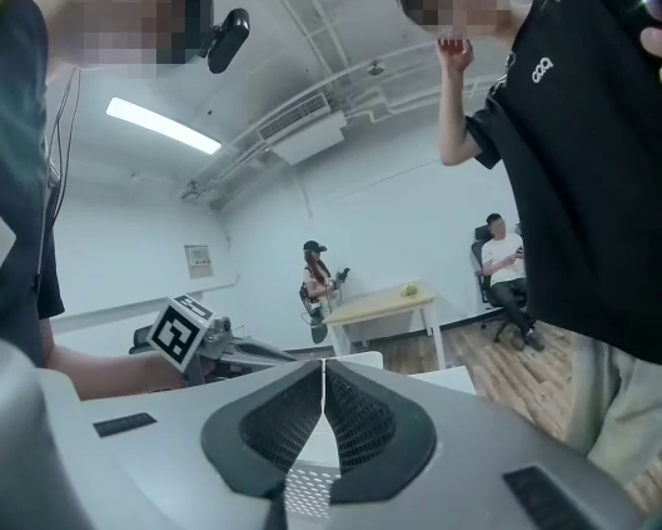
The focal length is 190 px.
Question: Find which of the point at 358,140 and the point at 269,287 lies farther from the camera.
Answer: the point at 269,287

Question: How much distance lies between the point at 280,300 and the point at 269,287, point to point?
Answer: 0.29 metres

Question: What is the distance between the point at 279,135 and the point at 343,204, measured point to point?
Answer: 1.19 metres

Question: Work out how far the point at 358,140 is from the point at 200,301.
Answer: 3.30 metres

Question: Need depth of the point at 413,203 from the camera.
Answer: 2.23 metres

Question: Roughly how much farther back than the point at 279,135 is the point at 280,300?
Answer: 0.95 metres

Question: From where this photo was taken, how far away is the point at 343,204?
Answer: 2.53 metres

